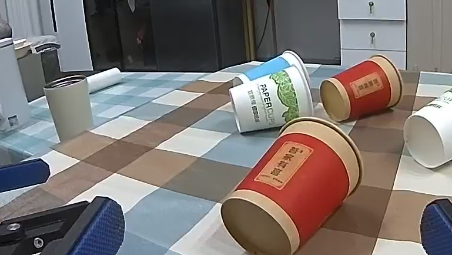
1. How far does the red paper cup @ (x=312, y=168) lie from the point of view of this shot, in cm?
23.8
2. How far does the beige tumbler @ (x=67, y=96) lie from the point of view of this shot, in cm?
58.7
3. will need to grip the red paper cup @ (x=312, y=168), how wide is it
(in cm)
6.1
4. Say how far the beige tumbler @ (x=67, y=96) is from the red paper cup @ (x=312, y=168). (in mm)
535
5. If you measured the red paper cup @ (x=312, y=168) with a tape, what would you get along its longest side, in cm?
10.9
